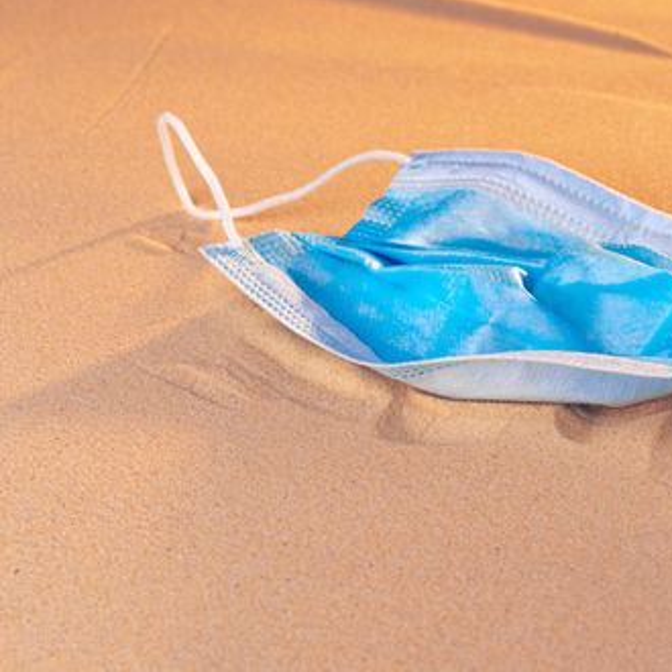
[request] Say the depth of the discarded face mask at pixel (573, 286). I need it in centimetres.
[reply] Roughly 62.0 centimetres.
[request] What's the range from the camera to the white elastic ear loop at pixel (216, 186) in centimetres?
[reply] Roughly 67.3 centimetres.
[request] Could you work out the distance between the discarded face mask at pixel (573, 286) and the white elastic ear loop at pixel (216, 186) in centimetres?
[reply] Roughly 12.1 centimetres.
[request] is the surface at (316, 17) nearer to camera compared to the surface at (121, 516)
(yes/no)
[reply] No.
[request] Range to the surface at (532, 49) in centimetres?
[reply] Roughly 80.8 centimetres.
[request] Distance from the surface at (316, 17) to the surface at (532, 49) in centimetres?
[reply] Roughly 8.3 centimetres.
[request] What distance is the surface at (233, 300) from the camera at in centimetres?
[reply] Roughly 64.8 centimetres.
